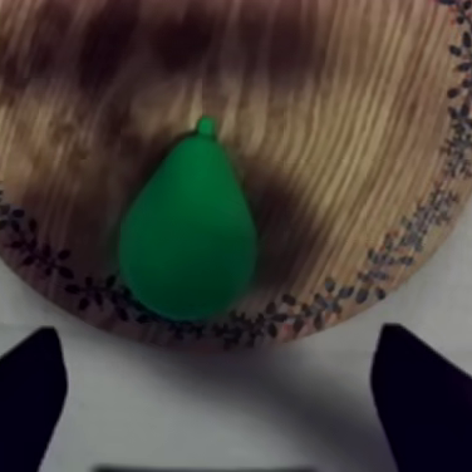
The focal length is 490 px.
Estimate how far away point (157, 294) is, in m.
0.197
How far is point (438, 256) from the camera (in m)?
0.255
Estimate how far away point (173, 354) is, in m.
0.264
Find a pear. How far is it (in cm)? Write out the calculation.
Position in the image: (187, 230)
Endpoints: (157, 171), (215, 315)
Size in the image = sqrt((215 - 157)^2 + (315 - 171)^2) = 155 px
Real size: about 6.6 cm
Distance = focal length * real size / size in the image = 490 * 6.6 / 155 = 20.9 cm
